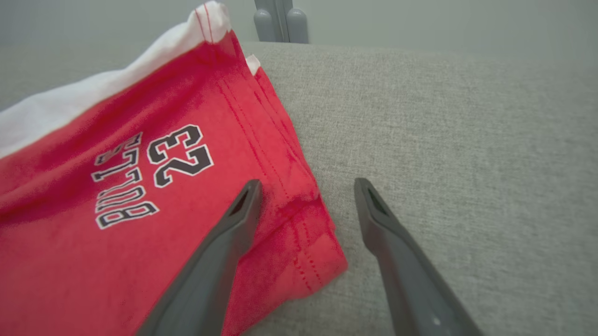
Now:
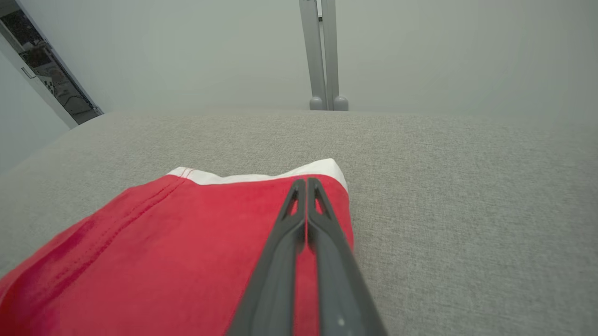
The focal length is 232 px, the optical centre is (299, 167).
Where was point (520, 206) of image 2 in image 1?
[539, 289]
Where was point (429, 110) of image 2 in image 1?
[411, 31]
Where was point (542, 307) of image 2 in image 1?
out of view
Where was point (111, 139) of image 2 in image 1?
out of view
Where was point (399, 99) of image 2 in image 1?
[374, 14]
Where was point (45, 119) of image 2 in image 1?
out of view
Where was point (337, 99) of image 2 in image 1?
[291, 13]
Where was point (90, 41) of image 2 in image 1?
out of view
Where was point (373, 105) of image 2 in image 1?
[340, 23]
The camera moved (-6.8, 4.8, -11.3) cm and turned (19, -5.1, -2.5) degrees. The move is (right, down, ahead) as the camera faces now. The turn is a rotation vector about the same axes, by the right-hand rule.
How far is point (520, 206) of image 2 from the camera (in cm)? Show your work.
In image 1: (539, 289)
Lens distortion: too large to triangulate
Depth ≈ 17.1 cm
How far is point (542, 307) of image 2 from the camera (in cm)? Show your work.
In image 1: out of view, so can't triangulate
Depth ≈ 12.3 cm
